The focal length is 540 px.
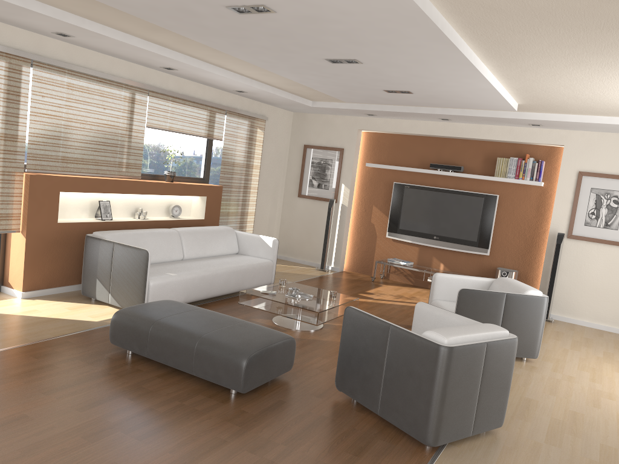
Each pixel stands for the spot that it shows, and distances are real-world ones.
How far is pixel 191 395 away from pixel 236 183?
4809 mm

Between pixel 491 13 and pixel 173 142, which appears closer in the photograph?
pixel 491 13

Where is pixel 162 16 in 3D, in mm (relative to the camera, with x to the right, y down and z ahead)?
(-1037, -1529, 3793)

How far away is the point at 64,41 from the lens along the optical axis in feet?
17.2

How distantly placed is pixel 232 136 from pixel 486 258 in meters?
4.10

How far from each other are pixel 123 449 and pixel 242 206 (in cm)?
562

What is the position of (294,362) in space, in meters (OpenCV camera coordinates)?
(-0.12, 1.07, 4.37)

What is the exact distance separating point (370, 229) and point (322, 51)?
476cm

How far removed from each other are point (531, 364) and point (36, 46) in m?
5.55

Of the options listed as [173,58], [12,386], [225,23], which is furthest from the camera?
[173,58]

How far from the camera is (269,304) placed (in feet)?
17.8

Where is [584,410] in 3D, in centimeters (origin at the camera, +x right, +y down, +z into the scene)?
(211, 137, 412)

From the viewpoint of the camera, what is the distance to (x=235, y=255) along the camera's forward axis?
22.6 feet

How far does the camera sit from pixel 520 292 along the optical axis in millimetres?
5149

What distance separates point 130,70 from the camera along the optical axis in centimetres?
599

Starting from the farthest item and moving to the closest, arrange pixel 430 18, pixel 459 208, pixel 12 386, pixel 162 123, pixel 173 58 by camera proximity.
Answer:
pixel 459 208, pixel 162 123, pixel 173 58, pixel 12 386, pixel 430 18

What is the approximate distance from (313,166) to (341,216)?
0.98 meters

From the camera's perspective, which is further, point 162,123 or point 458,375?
point 162,123

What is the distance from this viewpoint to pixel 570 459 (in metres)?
3.30

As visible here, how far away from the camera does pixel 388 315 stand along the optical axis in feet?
20.7

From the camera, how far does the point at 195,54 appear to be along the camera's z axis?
5462 millimetres

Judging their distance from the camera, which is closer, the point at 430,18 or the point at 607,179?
the point at 430,18

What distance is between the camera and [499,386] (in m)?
3.41
